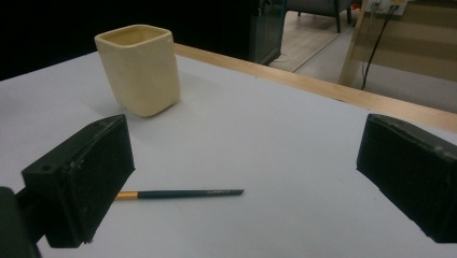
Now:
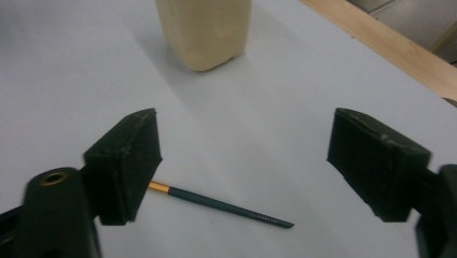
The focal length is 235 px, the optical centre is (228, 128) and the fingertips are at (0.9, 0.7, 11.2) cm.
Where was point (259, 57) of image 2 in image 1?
[193, 101]
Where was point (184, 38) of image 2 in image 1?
[132, 90]
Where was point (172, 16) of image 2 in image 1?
[121, 77]
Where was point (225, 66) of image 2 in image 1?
[168, 110]
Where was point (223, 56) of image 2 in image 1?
[165, 102]
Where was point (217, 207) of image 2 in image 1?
[181, 196]
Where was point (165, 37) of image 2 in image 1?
[117, 100]
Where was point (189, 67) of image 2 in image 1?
[139, 114]
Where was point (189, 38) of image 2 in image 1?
[135, 89]
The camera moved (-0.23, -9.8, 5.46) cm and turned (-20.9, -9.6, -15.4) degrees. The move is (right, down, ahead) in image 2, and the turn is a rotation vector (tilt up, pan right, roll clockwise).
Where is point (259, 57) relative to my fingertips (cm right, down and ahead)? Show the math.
Match in image 1: (193, 101)
Lens distortion: small
With the camera's turn undone = (193, 101) rotated by (20.9, 9.6, 15.4) degrees = (253, 3)
Parallax in y = 3 − 57 = -54 px
Pixels from centre = 3 − 128 = -125 px
Depth = (focal length × move down − pixels from centre × move ahead) ÷ parallax = (235 × (-9.8) − (-125) × 5.46) ÷ (-54) = (-2303 − (-682.5)) ÷ (-54) = -1620.5 ÷ (-54) = 30.0 cm
Right of the camera = (x − centre x) × depth ÷ focal length = (259 − 228) × 30.0 ÷ 235 = 4.0 cm
Down from the camera = (y − centre y) × depth ÷ focal length = (57 − 128) × 30.0 ÷ 235 = -9.1 cm
Offset = (right, down, depth) − fingertips = (4.0, -9.1, 30.0) − (0.9, 0.7, 11.2) = (3.1, -9.8, 18.8) cm
Would closing now pinch that exact spot? no
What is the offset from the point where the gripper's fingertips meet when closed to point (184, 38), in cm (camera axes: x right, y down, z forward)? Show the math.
Match in image 1: (132, 90)
Lens distortion: small
With the camera's turn undone = (132, 90) rotated by (20.9, 9.6, 15.4) degrees = (191, -25)
Parallax in y = -25 − 38 = -63 px
Pixels from centre = -25 − 128 = -153 px
Depth = (focal length × move down − pixels from centre × move ahead) ÷ parallax = (235 × (-9.8) − (-153) × 5.46) ÷ (-63) = (-2303 − (-835.38)) ÷ (-63) = -1467.62 ÷ (-63) = 23.3 cm
Right of the camera = (x − centre x) × depth ÷ focal length = (184 − 228) × 23.3 ÷ 235 = -4.4 cm
Down from the camera = (y − centre y) × depth ÷ focal length = (38 − 128) × 23.3 ÷ 235 = -8.9 cm
Offset = (right, down, depth) − fingertips = (-4.4, -8.9, 23.3) − (0.9, 0.7, 11.2) = (-5.3, -9.6, 12.1) cm
Would closing now pinch that exact spot? no
